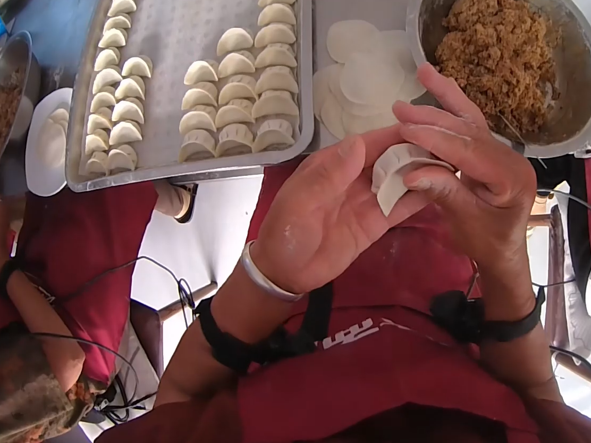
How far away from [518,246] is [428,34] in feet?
1.018

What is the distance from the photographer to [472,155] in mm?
170

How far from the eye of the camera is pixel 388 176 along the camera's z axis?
0.201 m

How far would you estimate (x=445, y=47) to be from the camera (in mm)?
334

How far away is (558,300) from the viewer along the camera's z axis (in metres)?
0.515

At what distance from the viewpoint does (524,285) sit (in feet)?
0.701

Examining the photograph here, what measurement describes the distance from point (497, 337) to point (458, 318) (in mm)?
44

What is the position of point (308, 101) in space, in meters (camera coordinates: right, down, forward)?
(0.011, -0.132, 0.348)

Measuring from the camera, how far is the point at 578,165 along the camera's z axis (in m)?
0.462

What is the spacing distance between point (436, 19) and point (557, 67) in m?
0.201

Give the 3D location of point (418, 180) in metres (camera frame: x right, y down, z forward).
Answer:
(0.073, -0.025, 0.185)

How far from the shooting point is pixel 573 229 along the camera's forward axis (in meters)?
0.471

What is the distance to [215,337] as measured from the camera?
0.884 ft

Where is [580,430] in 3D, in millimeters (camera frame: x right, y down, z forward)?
(211, 182, 147)

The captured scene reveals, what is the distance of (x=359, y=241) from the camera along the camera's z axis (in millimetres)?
234
